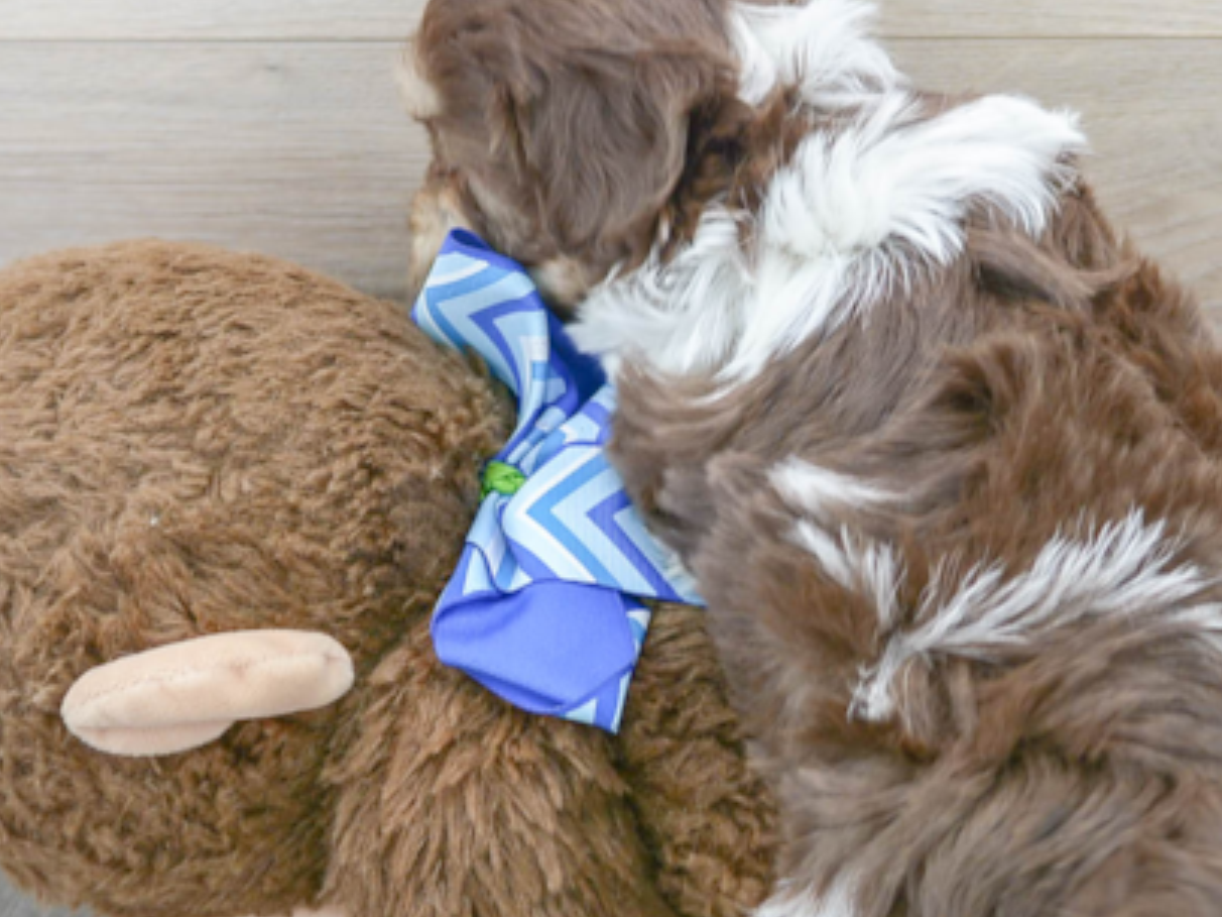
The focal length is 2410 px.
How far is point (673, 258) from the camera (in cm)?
52.2
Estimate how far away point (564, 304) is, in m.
0.55
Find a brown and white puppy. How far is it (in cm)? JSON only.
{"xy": [966, 597], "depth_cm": 47.7}
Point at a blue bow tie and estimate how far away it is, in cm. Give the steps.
Position in the image: (545, 509)
Edge pixels: (491, 249), (582, 721)
Size in the image = sqrt((582 - 491)^2 + (721 - 249)^2) = 481 px
Physical size: about 10.6 cm
Depth = focal length * physical size / size in the image = 2410 * 10.6 / 481 = 53.1 cm
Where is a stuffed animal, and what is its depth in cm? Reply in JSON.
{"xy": [597, 897], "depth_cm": 53.7}
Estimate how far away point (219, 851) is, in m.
0.54
